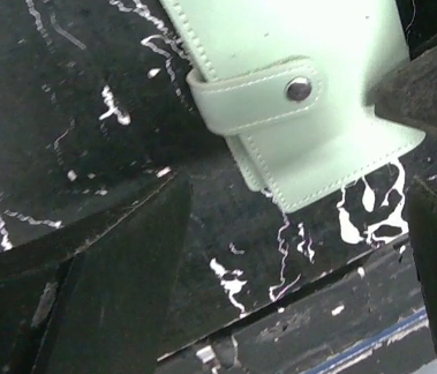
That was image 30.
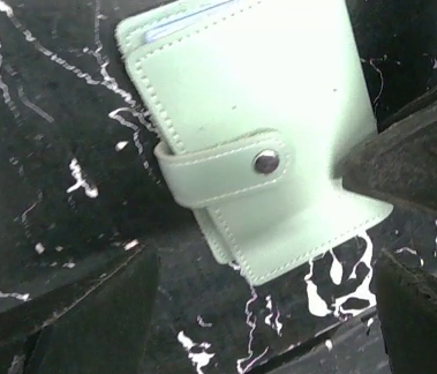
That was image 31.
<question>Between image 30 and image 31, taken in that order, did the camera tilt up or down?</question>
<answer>up</answer>
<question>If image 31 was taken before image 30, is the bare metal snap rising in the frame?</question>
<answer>yes</answer>
